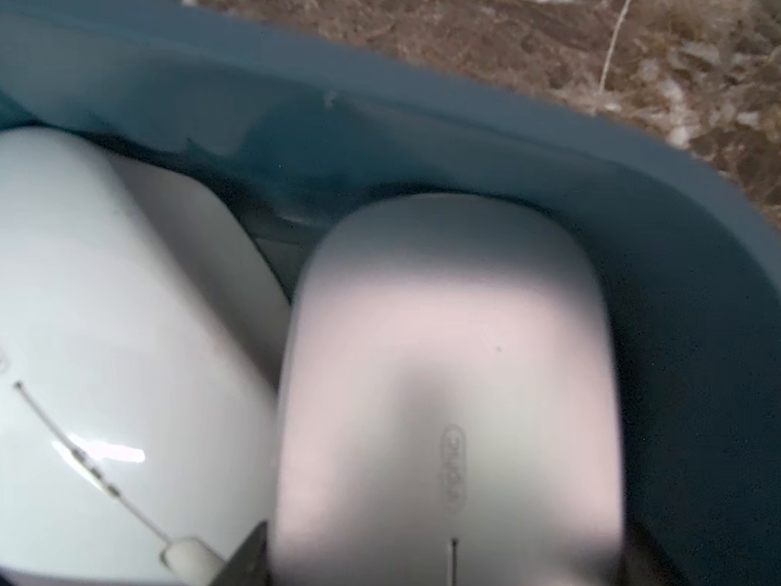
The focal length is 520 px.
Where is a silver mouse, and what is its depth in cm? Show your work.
Position in the image: (446, 525)
Opposite edges: (280, 453), (620, 458)
Size in the image = sqrt((620 - 280)^2 + (458 - 453)^2) = 340 px
Real size: about 5.4 cm
Distance from the camera = focal length * real size / size in the image = 520 * 5.4 / 340 = 8.3 cm
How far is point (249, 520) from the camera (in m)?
0.096
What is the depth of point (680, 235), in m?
0.081
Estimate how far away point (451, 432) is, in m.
0.082
